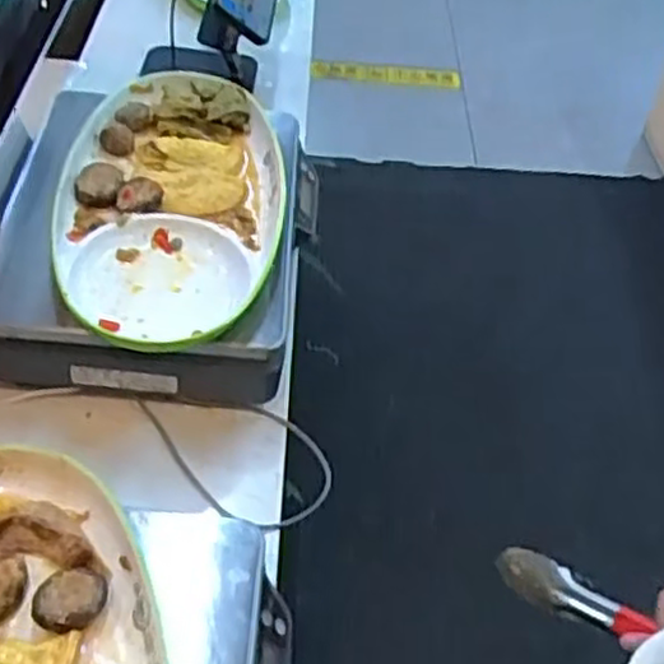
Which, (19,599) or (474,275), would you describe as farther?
(474,275)

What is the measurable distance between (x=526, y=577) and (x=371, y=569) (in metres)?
0.829

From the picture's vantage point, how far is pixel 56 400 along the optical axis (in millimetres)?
723

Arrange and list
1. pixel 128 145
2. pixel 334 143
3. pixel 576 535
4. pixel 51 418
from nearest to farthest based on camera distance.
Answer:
1. pixel 51 418
2. pixel 128 145
3. pixel 576 535
4. pixel 334 143

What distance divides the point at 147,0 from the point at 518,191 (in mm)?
1097

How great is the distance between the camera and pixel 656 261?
1.832 meters

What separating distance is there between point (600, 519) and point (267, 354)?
3.604ft

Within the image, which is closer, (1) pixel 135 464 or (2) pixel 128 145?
(1) pixel 135 464

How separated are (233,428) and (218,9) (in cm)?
44.7

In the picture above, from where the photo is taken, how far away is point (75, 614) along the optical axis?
507 millimetres

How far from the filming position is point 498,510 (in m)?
1.658

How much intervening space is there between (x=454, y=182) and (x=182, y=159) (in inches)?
52.05

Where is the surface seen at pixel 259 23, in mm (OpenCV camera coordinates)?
(-78, -333, 930)

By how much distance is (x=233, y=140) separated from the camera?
834 millimetres

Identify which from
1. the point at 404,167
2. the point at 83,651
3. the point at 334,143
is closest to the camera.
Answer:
the point at 83,651

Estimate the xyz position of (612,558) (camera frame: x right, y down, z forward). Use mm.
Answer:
(487, 392, 1571)

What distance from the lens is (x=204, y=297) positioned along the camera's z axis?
700 millimetres

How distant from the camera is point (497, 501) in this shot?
1.668 metres

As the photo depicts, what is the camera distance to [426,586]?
1537 millimetres

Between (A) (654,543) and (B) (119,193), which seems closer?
(B) (119,193)

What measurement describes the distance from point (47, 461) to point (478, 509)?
120.5cm

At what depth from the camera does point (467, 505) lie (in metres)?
1.660

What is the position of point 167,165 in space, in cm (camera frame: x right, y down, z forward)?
(-14.9, -15.2, 79.0)
